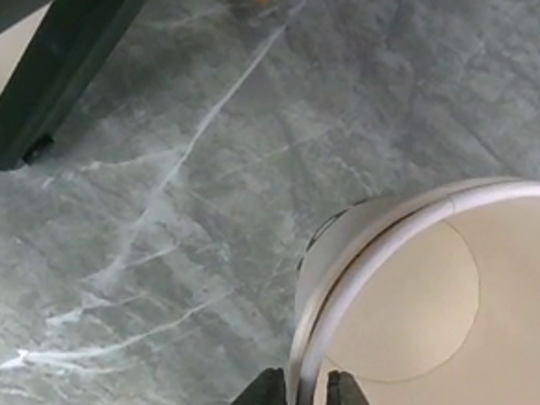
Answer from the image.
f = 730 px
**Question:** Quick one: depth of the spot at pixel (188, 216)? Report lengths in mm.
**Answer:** I'd estimate 256 millimetres.

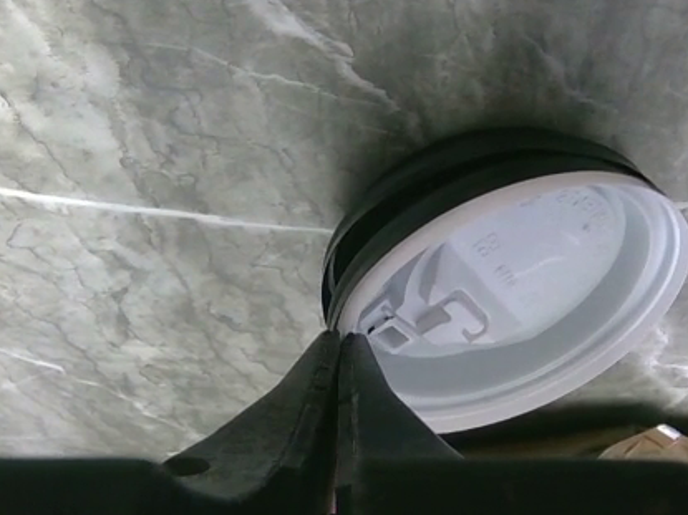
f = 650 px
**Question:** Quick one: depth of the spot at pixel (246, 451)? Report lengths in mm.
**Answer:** I'd estimate 81 millimetres.

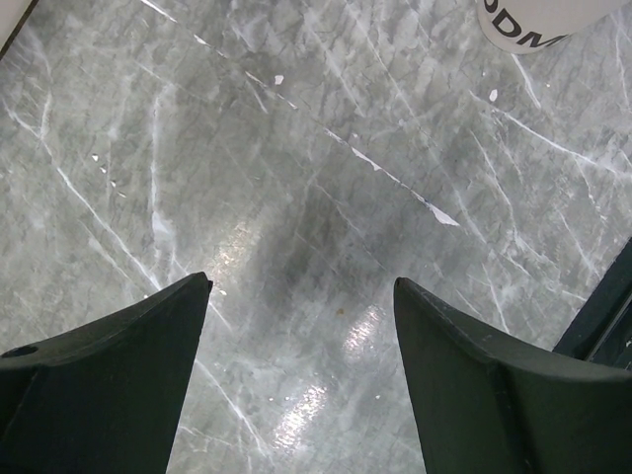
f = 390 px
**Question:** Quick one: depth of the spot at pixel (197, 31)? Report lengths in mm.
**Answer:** I'd estimate 248 millimetres.

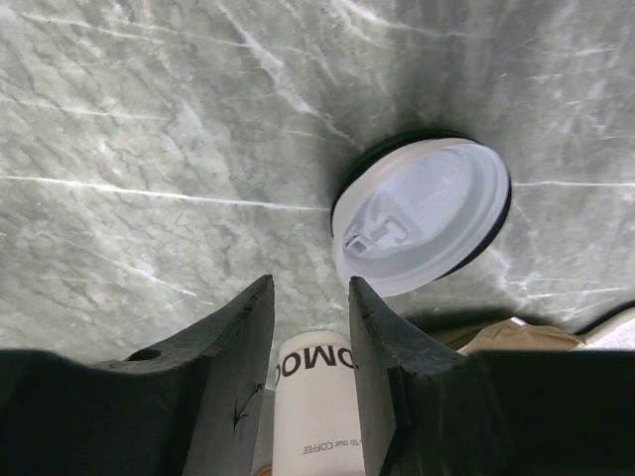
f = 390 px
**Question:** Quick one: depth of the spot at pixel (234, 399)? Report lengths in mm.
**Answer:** I'd estimate 89 millimetres.

